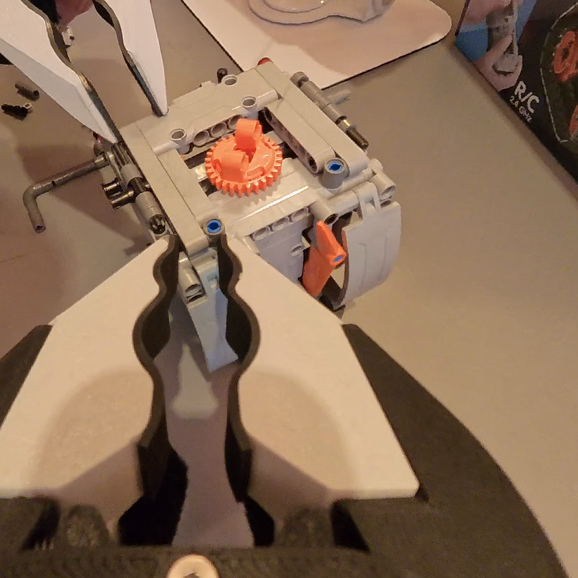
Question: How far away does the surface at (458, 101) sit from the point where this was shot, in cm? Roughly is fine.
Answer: about 34 centimetres

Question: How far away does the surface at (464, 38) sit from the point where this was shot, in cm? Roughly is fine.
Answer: about 36 centimetres

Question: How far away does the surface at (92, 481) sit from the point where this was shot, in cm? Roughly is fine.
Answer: about 6 centimetres

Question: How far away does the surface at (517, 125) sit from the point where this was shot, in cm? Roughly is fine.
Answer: about 33 centimetres

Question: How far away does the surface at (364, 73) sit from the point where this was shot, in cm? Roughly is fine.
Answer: about 35 centimetres

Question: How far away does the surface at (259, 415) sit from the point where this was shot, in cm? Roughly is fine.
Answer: about 8 centimetres

